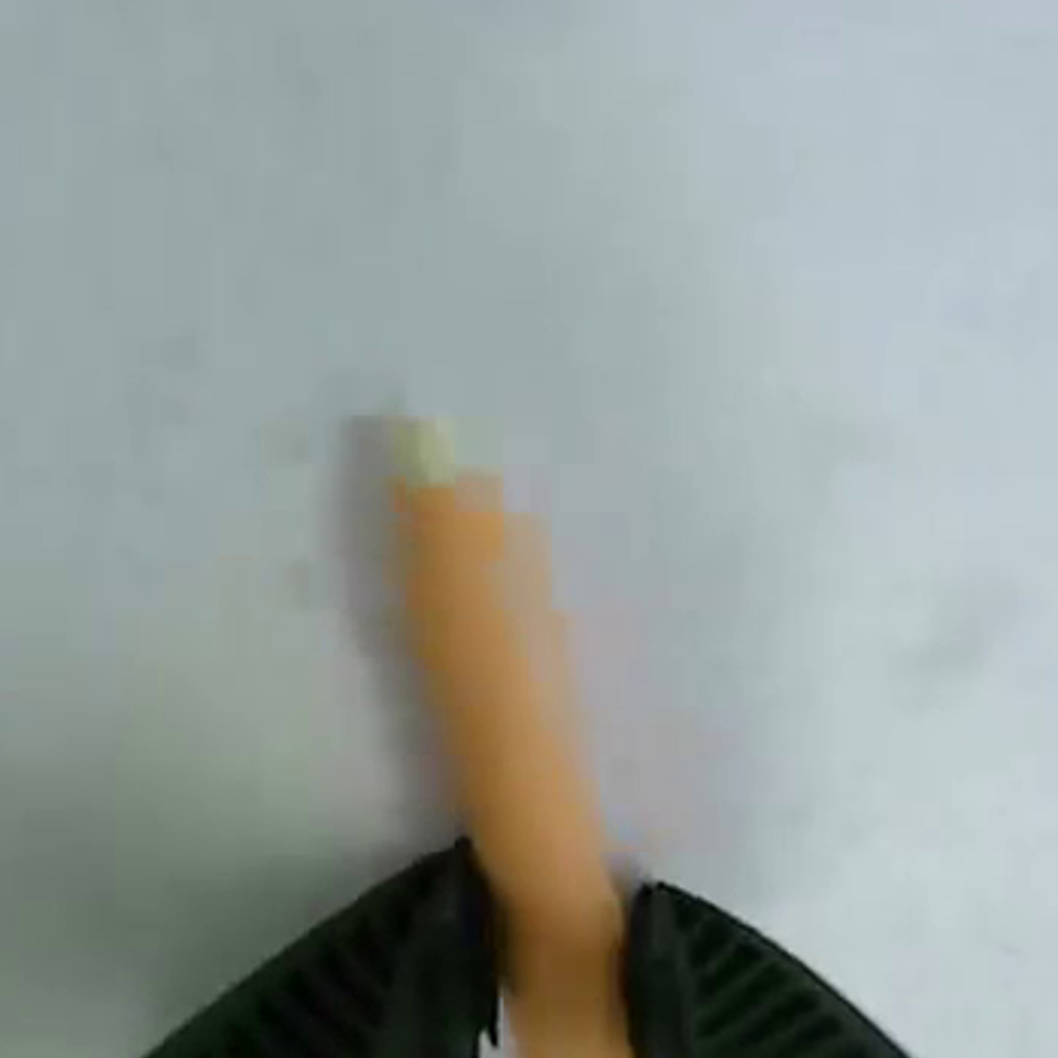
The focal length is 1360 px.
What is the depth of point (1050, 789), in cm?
12.7
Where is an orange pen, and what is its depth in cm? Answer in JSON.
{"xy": [486, 641], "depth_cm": 11.7}
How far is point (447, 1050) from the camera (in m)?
0.12
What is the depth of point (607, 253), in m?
0.11
